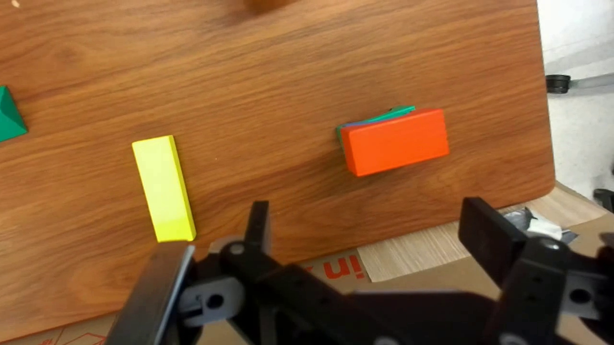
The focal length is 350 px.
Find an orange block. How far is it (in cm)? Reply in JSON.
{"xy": [395, 143], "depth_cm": 24.8}
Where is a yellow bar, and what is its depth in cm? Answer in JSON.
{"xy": [154, 150], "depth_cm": 28.2}
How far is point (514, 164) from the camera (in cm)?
33.1
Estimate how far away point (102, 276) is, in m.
0.32
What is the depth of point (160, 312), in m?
0.09
